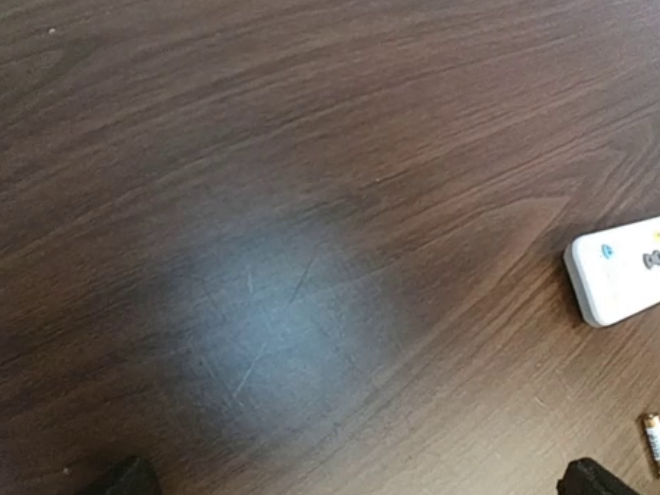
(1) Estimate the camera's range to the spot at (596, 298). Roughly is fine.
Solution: 9 in
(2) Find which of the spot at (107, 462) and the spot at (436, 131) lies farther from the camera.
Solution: The spot at (436, 131)
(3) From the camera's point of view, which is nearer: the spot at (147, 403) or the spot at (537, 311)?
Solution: The spot at (147, 403)
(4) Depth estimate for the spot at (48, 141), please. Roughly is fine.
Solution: 8 in
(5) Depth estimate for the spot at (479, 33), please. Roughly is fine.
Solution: 11 in
